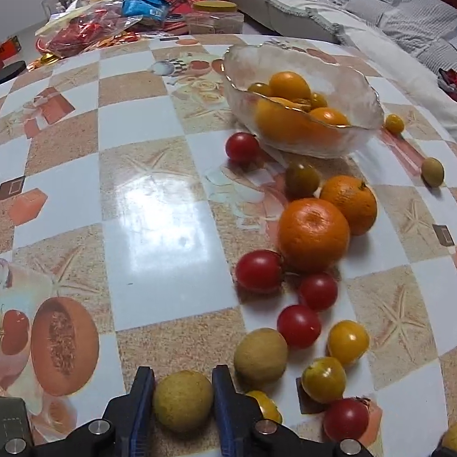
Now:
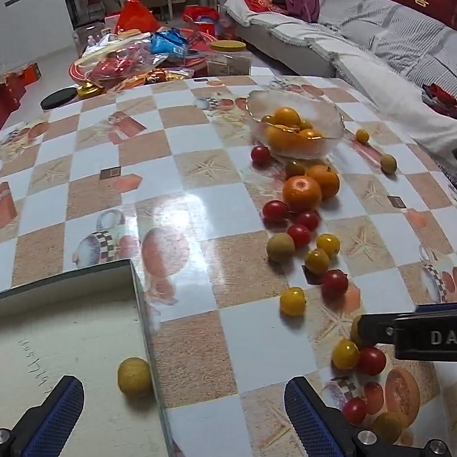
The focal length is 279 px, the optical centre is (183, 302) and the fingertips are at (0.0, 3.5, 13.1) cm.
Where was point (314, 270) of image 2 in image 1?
[318, 397]
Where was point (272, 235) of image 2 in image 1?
[251, 330]
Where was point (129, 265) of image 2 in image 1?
out of view
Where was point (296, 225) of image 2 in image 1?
[297, 307]
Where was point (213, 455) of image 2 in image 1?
out of view
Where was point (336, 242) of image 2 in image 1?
[362, 339]
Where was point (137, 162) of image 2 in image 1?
[47, 168]
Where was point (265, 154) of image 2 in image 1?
[251, 147]
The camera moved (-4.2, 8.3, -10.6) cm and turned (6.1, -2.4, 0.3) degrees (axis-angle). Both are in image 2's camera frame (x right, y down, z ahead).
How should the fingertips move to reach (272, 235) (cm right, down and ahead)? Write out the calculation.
In image 1: (251, 330)
Lens distortion: small
Corrected for the turn = (251, 330) rotated by (-6.1, 2.4, -0.3) degrees = (265, 361)
Shift in y = 361 - 235 = 126 px
Pixels from centre = 361 - 302 = 59 px
Depth = (focal length · move down - pixels from centre · move ahead) / shift = (279 · 8.3 - 59 · (-10.6)) / 126 = (2315.7 - (-625.4)) / 126 = 2941.1 / 126 = 23.3 cm
Right of the camera ≈ 7.9 cm
Down from the camera ≈ -5.9 cm
Offset = (right, down, depth) - fingertips = (7.9, -5.9, 23.3) - (0.0, 3.5, 13.1) = (7.9, -9.4, 10.2) cm
Between the fingers? no
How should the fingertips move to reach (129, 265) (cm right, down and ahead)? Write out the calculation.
In image 1: out of view, so can't triangulate
Depth by eye ≈ 20.2 cm
Right of the camera = (x - centre x) · depth / focal length = (129 - 183) · 20.2 / 279 = -3.9 cm
Down from the camera = (y - centre y) · depth / focal length = (265 - 302) · 20.2 / 279 = -2.7 cm
Offset = (right, down, depth) - fingertips = (-3.9, -2.7, 20.2) - (0.0, 3.5, 13.1) = (-3.9, -6.2, 7.1) cm
Between the fingers? no
